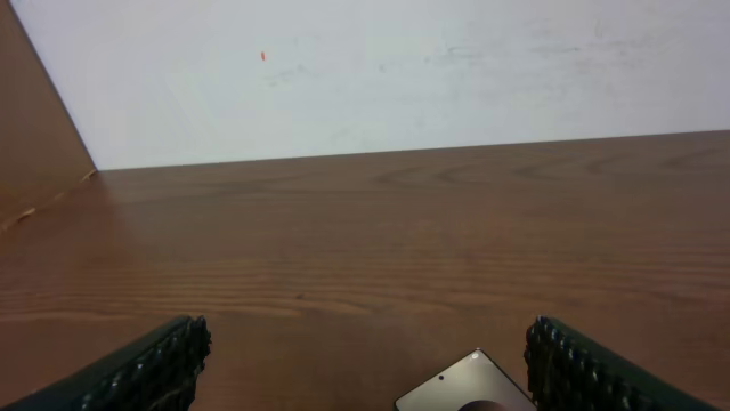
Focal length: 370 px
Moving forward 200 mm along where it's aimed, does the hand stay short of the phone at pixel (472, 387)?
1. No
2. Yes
1
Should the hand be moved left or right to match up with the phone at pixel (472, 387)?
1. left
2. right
2
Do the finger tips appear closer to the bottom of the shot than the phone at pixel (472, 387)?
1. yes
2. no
2
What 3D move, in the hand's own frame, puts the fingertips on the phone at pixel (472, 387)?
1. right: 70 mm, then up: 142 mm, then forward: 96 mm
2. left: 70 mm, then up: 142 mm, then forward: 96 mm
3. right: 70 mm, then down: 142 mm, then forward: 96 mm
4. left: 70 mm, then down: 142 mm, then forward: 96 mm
3
